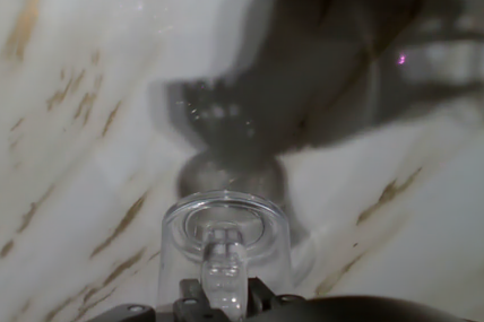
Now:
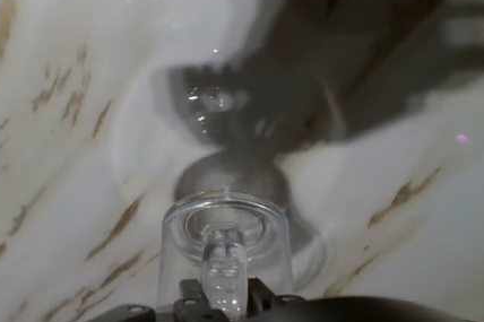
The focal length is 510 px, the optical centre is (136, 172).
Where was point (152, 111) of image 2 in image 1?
[158, 111]
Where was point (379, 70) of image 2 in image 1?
[365, 75]
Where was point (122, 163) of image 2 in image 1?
[129, 161]
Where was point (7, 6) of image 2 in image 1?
[28, 11]
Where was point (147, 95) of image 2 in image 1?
[154, 96]
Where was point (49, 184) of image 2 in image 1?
[58, 182]
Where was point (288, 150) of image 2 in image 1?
[283, 150]
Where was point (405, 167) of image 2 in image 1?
[390, 167]
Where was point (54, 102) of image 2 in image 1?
[67, 102]
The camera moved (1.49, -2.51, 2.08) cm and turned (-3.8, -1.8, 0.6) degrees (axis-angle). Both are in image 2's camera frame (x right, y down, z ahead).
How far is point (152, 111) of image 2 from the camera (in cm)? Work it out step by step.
Match in image 1: (158, 111)
Lens distortion: small
Without the rotation = (158, 111) rotated by (3.8, 1.8, -0.6) degrees = (174, 76)
Parallax in y = 76 - 111 = -35 px
Pixels from centre = 76 - 172 = -96 px
Depth = (focal length × move down - pixels from centre × move ahead) / parallax = (510 × (-2.51) - (-96) × 2.08) / (-35) = (-1280.1 - (-199.68)) / (-35) = -1080.42 / (-35) = 30.9 cm
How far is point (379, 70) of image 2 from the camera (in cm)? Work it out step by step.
Match in image 1: (365, 75)
Lens distortion: small
Without the rotation = (365, 75) rotated by (3.8, 1.8, -0.6) degrees = (387, 35)
Parallax in y = 35 - 70 = -35 px
Pixels from centre = 35 - 172 = -137 px
Depth = (focal length × move down - pixels from centre × move ahead) / parallax = (510 × (-2.51) - (-137) × 2.08) / (-35) = (-1280.1 - (-284.96)) / (-35) = -995.14 / (-35) = 28.4 cm
